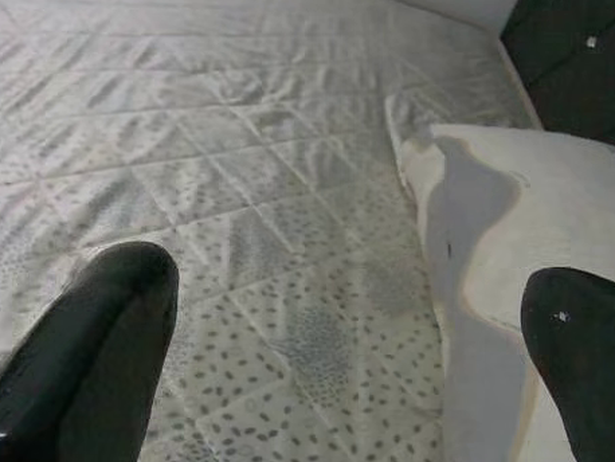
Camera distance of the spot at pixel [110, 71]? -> roughly 71.9 cm
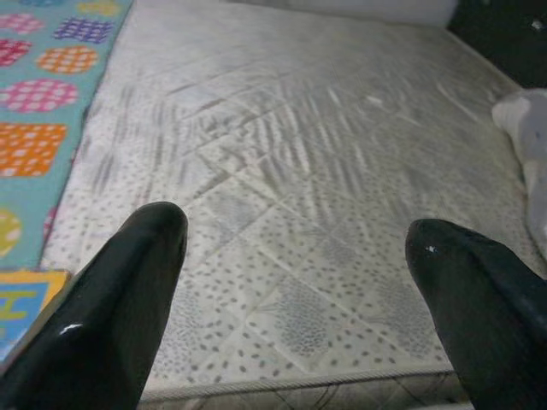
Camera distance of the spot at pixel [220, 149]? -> roughly 63.0 cm
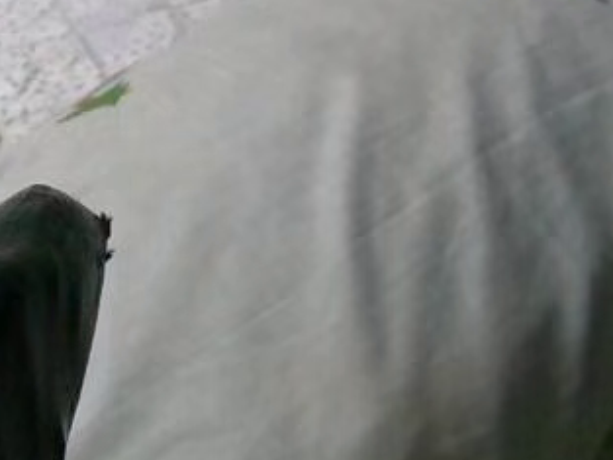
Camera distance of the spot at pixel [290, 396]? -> roughly 27.1 cm
